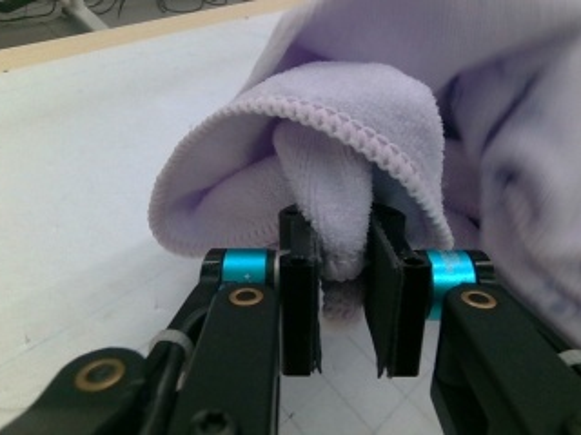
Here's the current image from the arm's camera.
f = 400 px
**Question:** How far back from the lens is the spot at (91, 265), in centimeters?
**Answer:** I'd say 17.5 cm.

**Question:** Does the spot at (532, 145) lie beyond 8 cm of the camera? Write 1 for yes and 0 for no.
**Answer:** 1

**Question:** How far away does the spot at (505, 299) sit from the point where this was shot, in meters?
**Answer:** Maybe 0.071 m.

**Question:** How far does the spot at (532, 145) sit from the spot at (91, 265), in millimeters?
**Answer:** It's about 188 mm.

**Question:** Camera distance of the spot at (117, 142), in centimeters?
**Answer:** Estimated at 23.1 cm.

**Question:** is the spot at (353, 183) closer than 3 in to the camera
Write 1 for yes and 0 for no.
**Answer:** 0

